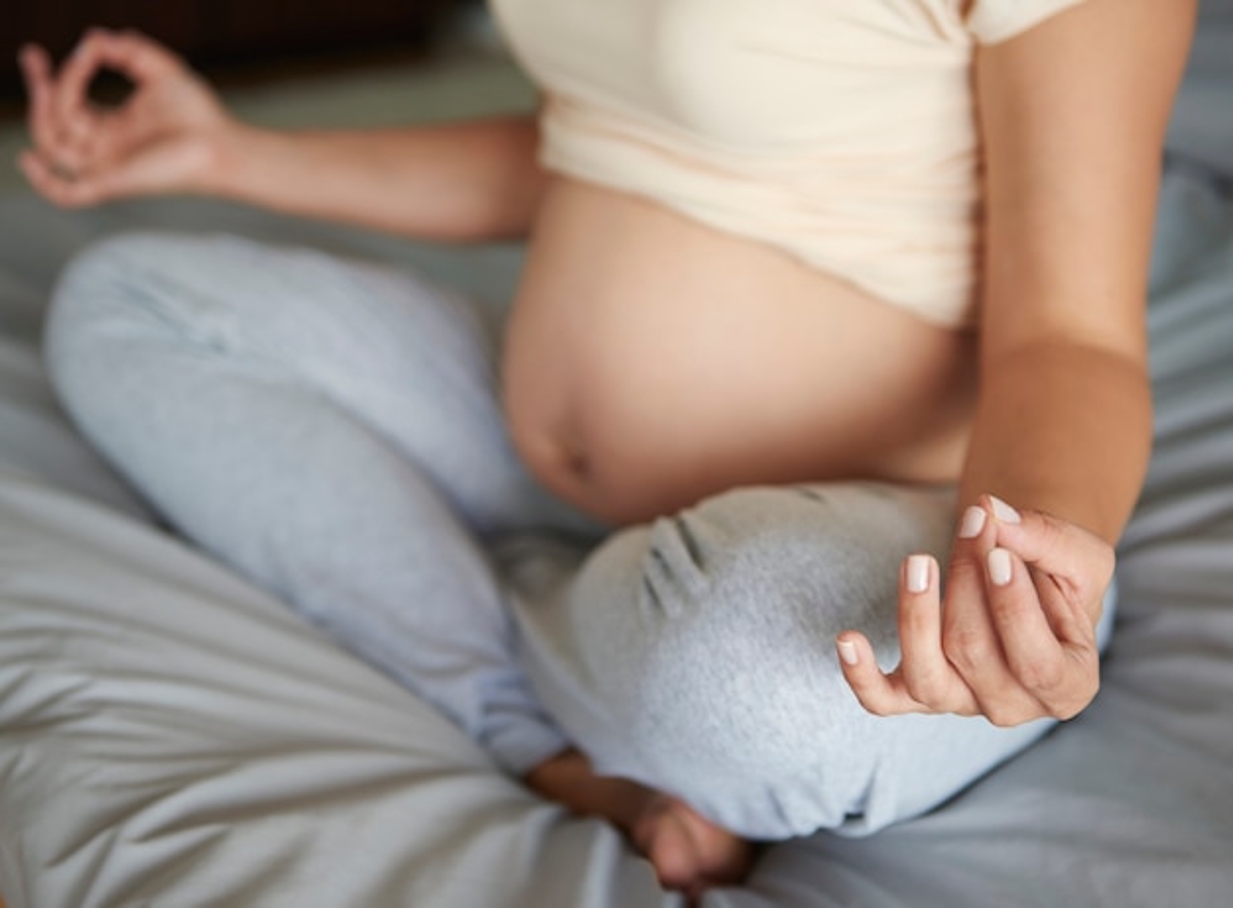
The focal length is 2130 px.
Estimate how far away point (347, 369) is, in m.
1.406
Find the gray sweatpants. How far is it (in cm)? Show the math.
Position in the image: (489, 558)
Edge pixels: (56, 298), (962, 786)
Apparent size = √((962 - 56)² + (786 - 298)²) = 1029 px
Physical size ≈ 62.0 cm
Distance = focal length × physical size / apparent size = 2130 × 62.0 / 1029 = 128.3 cm
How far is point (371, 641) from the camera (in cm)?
126.2
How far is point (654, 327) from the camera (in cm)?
122.9
